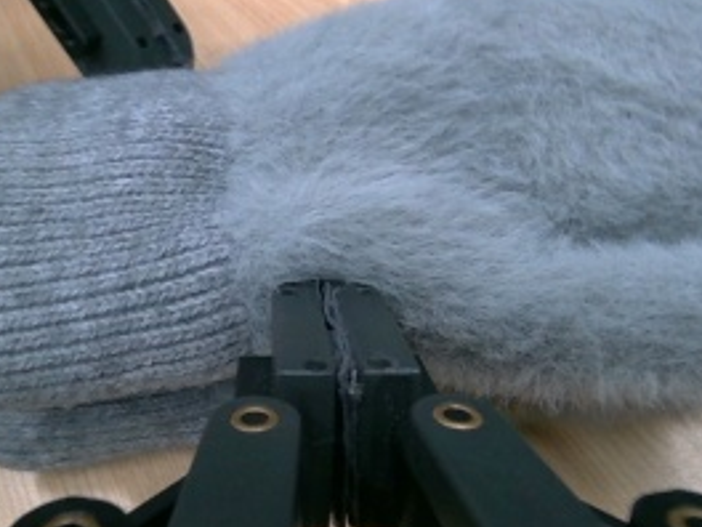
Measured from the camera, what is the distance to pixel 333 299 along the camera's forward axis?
9.6 centimetres

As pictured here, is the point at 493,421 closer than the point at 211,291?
Yes

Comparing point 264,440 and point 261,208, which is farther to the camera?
point 261,208

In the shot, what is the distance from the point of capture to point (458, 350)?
102mm

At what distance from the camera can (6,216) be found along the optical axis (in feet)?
0.375

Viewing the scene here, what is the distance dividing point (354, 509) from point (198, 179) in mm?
79

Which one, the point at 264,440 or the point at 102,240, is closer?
the point at 264,440

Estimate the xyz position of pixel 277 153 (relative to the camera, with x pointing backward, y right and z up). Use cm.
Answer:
(-12.7, -1.6, 2.4)

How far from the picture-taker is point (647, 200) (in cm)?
12.6

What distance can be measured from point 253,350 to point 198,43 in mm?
177

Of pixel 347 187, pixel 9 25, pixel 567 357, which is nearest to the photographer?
pixel 567 357

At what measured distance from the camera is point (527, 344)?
100 mm

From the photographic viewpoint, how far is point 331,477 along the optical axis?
0.075 metres

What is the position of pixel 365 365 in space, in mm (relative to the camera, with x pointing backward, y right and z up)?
(-75, 2, -13)

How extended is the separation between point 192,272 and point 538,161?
7.4cm

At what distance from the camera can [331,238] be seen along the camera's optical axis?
3.91 inches

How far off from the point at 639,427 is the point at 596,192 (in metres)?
0.060

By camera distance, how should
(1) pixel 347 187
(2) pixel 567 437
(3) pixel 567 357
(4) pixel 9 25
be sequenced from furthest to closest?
(4) pixel 9 25
(2) pixel 567 437
(1) pixel 347 187
(3) pixel 567 357

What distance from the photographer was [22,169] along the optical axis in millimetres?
119

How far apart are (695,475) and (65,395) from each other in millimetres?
140

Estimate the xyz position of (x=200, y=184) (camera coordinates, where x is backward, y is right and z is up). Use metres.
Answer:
(-0.125, -0.033, 0.017)

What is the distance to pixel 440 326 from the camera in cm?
10.0

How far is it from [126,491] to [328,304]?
0.273 feet
